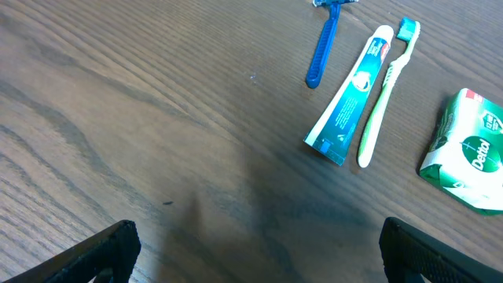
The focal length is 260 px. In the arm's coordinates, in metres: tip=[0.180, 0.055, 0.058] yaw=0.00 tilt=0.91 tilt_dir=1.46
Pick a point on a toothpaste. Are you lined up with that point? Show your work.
Toothpaste: pixel (328, 137)
Where the gripper would land if it went straight down: (235, 245)
Gap right in the image ~ 0.065 m
Gap up in the image ~ 0.075 m
Image right, in the arm's axes = (cos(yaw), sin(yaw)) = (cos(0.00), sin(0.00)) = (1.000, 0.000)
Image up, in the arm's axes = (-sin(yaw), cos(yaw)) = (0.000, 1.000)
Move = gap right * image right + gap up * image up = 0.065 * (1.000, 0.000) + 0.075 * (0.000, 1.000) = (0.065, 0.075) m
New position = tip + move = (0.180, 0.055) + (0.065, 0.075) = (0.245, 0.130) m
Distance to move = sqrt(0.065**2 + 0.075**2) = 0.099 m
Lined up (within 0.02 m)? 0.099 >= 0.02, so no
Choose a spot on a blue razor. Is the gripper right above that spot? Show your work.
Blue razor: pixel (320, 58)
Where the gripper would land if it went straight down: (235, 245)
Gap right in the image ~ 0.067 m
Gap up in the image ~ 0.154 m
Image right, in the arm's axes = (cos(yaw), sin(yaw)) = (cos(0.00), sin(0.00)) = (1.000, 0.000)
Image up, in the arm's axes = (-sin(yaw), cos(yaw)) = (0.000, 1.000)
Move = gap right * image right + gap up * image up = 0.067 * (1.000, 0.000) + 0.154 * (0.000, 1.000) = (0.067, 0.154) m
New position = tip + move = (0.180, 0.055) + (0.067, 0.154) = (0.247, 0.209) m
Distance to move = sqrt(0.067**2 + 0.154**2) = 0.168 m
Lined up (within 0.02 m)? 0.168 >= 0.02, so no
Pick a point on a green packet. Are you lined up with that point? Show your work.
Green packet: pixel (461, 169)
Where the gripper would land if it went straight down: (235, 245)
Gap right in the image ~ 0.151 m
Gap up in the image ~ 0.049 m
Image right, in the arm's axes = (cos(yaw), sin(yaw)) = (cos(0.00), sin(0.00)) = (1.000, 0.000)
Image up, in the arm's axes = (-sin(yaw), cos(yaw)) = (0.000, 1.000)
Move = gap right * image right + gap up * image up = 0.151 * (1.000, 0.000) + 0.049 * (0.000, 1.000) = (0.151, 0.049) m
New position = tip + move = (0.180, 0.055) + (0.151, 0.049) = (0.331, 0.104) m
Distance to move = sqrt(0.151**2 + 0.049**2) = 0.159 m
Lined up (within 0.02 m)? 0.159 >= 0.02, so no
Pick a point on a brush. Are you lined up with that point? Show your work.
Brush: pixel (409, 31)
Where the gripper would land if it went straight down: (235, 245)
Gap right in the image ~ 0.164 m
Gap up in the image ~ 0.200 m
Image right, in the arm's axes = (cos(yaw), sin(yaw)) = (cos(0.00), sin(0.00)) = (1.000, 0.000)
Image up, in the arm's axes = (-sin(yaw), cos(yaw)) = (0.000, 1.000)
Move = gap right * image right + gap up * image up = 0.164 * (1.000, 0.000) + 0.200 * (0.000, 1.000) = (0.164, 0.200) m
New position = tip + move = (0.180, 0.055) + (0.164, 0.200) = (0.344, 0.255) m
Distance to move = sqrt(0.164**2 + 0.200**2) = 0.259 m
Lined up (within 0.02 m)? 0.259 >= 0.02, so no
